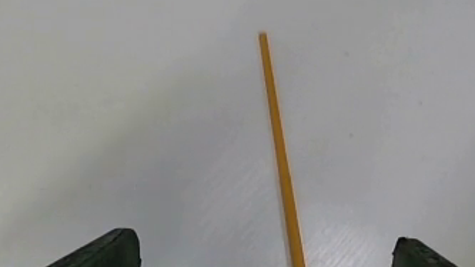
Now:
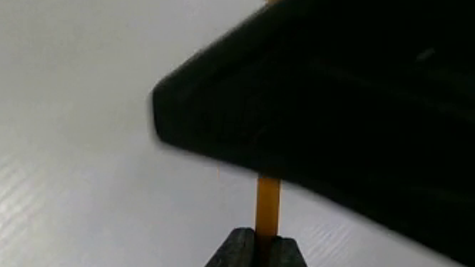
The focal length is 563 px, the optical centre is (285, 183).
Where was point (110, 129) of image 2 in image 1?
[211, 105]
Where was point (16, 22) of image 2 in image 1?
[123, 12]
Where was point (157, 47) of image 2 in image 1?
[244, 31]
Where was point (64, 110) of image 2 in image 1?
[171, 90]
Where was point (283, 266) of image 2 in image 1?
on the gripper
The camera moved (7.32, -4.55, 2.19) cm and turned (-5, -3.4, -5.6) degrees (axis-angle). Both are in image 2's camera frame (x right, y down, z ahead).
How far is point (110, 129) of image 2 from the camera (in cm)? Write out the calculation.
Match in image 1: (211, 105)
Lens distortion: small
Without the rotation = (211, 105) rotated by (5, 3.4, 5.6) degrees = (254, 49)
Disparity in x = 254 - 110 = 144 px
Pixels from centre = 254 - 285 = -31 px
Depth = (focal length × move right - pixels from centre × move ahead) / disparity = (563 × 7.32 - (-31) × 2.19) / 144 = (4121.16 - (-67.89)) / 144 = 4189.05 / 144 = 29.1 cm
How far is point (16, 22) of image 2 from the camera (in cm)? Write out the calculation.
Match in image 1: (123, 12)
Lens distortion: small
Without the rotation = (123, 12) rotated by (5, 3.4, 5.6) degrees = (174, -54)
Disparity in x = 174 - 16 = 158 px
Pixels from centre = 174 - 285 = -111 px
Depth = (focal length × move right - pixels from centre × move ahead) / disparity = (563 × 7.32 - (-111) × 2.19) / 158 = (4121.16 - (-243.09)) / 158 = 4364.25 / 158 = 27.6 cm
